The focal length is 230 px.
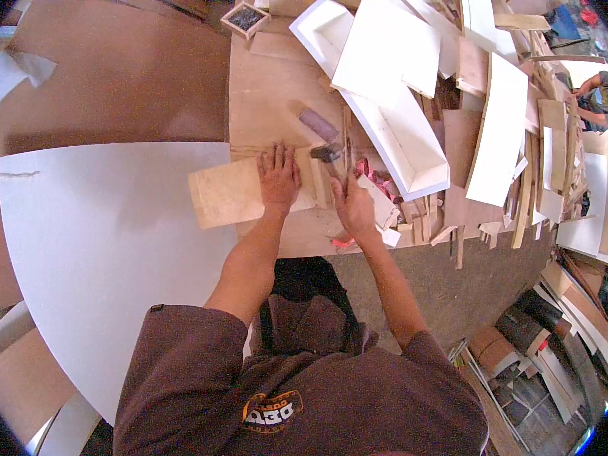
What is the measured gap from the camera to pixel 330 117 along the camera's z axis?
54.9 cm

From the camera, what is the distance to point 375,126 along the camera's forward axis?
0.47m

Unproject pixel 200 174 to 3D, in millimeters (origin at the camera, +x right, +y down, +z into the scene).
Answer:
(-261, -133, 536)

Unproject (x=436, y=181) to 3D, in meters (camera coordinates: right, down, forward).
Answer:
(0.305, -0.104, 0.470)

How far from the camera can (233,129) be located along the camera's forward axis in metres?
0.54

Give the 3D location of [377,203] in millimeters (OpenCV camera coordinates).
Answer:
(195, -64, 593)

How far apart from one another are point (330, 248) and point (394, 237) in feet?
0.61

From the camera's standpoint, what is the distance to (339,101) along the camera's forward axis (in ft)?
1.78

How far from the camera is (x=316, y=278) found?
1.879 feet

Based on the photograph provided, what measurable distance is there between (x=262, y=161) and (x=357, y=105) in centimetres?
25.5

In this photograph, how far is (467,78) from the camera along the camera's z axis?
39.6 cm

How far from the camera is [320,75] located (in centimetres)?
51.7

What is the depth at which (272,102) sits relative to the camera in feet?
1.73

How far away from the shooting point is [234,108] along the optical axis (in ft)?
1.73
